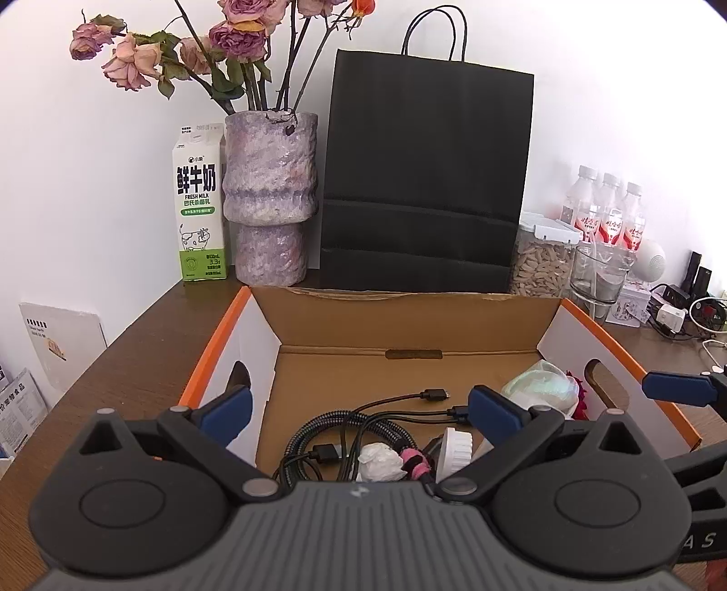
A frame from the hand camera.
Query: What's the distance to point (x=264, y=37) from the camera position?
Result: 25.9 cm.
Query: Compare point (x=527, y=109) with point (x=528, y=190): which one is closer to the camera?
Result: Point (x=527, y=109).
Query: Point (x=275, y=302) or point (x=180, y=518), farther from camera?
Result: Point (x=275, y=302).
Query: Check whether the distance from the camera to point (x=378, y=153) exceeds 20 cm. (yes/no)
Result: Yes.
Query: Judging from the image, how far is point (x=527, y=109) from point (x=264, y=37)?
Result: 31.1 cm.
